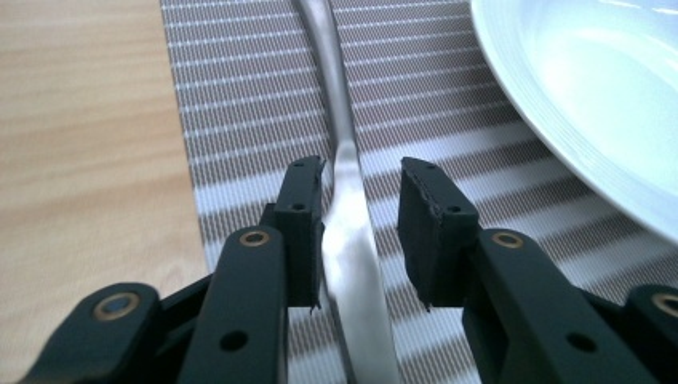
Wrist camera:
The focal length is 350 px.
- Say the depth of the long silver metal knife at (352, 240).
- roughly 0.12 m
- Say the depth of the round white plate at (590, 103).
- roughly 0.18 m
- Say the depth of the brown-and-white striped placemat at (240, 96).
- roughly 0.15 m
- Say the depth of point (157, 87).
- roughly 0.15 m
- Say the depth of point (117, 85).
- roughly 0.15 m
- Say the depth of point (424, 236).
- roughly 0.08 m
